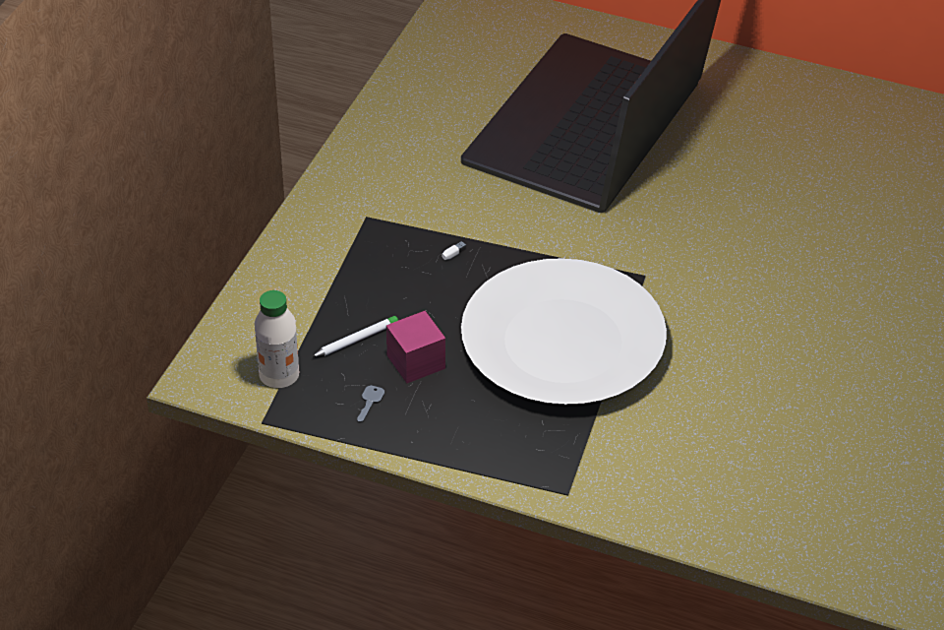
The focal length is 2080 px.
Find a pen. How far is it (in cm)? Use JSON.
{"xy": [355, 337], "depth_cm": 243.9}
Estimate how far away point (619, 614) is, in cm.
334.5
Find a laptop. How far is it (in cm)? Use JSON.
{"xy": [583, 109], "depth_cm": 274.1}
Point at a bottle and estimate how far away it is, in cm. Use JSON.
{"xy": [276, 341], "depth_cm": 234.0}
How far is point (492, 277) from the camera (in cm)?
252.7
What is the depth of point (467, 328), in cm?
243.4
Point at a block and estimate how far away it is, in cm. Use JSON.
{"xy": [416, 346], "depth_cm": 237.1}
